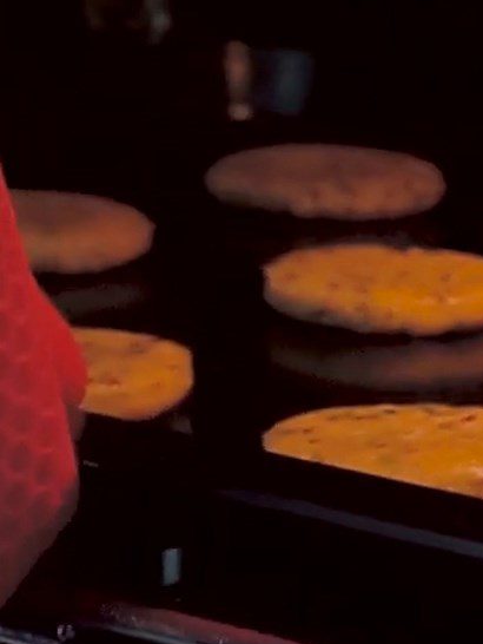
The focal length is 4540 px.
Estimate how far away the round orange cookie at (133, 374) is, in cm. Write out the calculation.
Endpoints: (86, 374), (194, 374)
Real size ≈ 2.9 cm
Apparent size = 194 - 86 = 108 px
Distance from the camera = focal length * real size / apparent size = 4540 * 2.9 / 108 = 121.9 cm
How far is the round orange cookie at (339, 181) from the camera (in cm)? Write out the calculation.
Endpoints: (205, 177), (446, 187)
Real size ≈ 7.4 cm
Apparent size = sqrt((446 - 205)^2 + (187 - 177)^2) = 241 px
Distance from the camera = focal length * real size / apparent size = 4540 * 7.4 / 241 = 139.4 cm
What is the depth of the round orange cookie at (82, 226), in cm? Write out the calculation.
Endpoints: (19, 231), (153, 238)
Real size ≈ 4.0 cm
Apparent size = sqrt((153 - 19)^2 + (238 - 231)^2) = 134 px
Distance from the camera = focal length * real size / apparent size = 4540 * 4.0 / 134 = 135.5 cm
